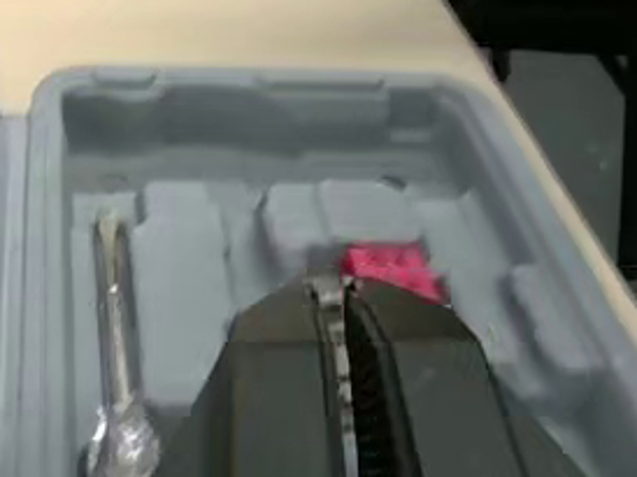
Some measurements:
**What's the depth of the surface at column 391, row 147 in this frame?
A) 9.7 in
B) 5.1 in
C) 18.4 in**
A) 9.7 in

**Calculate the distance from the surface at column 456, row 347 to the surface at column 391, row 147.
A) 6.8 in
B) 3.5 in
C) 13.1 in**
A) 6.8 in

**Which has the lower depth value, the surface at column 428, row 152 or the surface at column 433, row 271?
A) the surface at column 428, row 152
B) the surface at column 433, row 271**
B) the surface at column 433, row 271

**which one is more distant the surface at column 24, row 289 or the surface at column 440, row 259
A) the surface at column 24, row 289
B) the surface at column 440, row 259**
B) the surface at column 440, row 259

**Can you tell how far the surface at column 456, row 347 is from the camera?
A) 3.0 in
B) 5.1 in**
A) 3.0 in

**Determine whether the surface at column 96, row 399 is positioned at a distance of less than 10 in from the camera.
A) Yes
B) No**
A) Yes

